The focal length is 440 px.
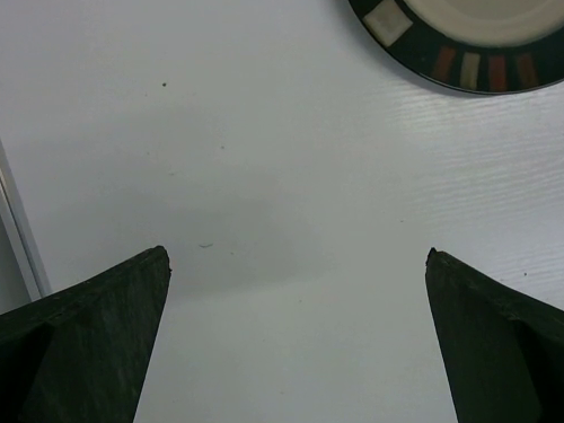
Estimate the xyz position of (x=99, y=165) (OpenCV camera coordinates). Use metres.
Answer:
(-0.142, -0.036, 0.355)

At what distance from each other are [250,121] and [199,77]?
0.050 meters

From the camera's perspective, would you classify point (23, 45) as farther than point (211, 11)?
Yes

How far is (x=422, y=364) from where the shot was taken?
0.362 metres

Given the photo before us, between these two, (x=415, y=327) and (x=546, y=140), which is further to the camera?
(x=415, y=327)

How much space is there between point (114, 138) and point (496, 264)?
0.314m

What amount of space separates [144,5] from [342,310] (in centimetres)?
27.6

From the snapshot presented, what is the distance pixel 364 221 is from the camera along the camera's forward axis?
1.117 ft

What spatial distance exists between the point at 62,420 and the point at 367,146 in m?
0.275

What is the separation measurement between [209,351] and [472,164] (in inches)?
10.33

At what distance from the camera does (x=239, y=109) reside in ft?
1.092

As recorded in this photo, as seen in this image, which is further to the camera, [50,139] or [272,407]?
[272,407]

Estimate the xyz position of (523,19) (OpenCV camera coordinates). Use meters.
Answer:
(0.166, -0.132, 0.287)

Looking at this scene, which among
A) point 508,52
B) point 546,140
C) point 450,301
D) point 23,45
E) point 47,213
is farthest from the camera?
point 47,213

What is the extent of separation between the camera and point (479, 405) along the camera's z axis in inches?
3.92

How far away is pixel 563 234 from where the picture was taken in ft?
1.065

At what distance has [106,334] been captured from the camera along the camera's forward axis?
0.359 ft

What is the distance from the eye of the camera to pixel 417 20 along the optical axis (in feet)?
0.955

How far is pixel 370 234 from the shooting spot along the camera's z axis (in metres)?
0.342

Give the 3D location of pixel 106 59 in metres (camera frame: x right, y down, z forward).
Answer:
(-0.130, -0.113, 0.336)

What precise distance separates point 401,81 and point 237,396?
29.3cm

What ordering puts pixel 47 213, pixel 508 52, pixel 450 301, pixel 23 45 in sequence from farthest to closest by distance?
pixel 47 213
pixel 23 45
pixel 508 52
pixel 450 301

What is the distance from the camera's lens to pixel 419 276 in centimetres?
34.6
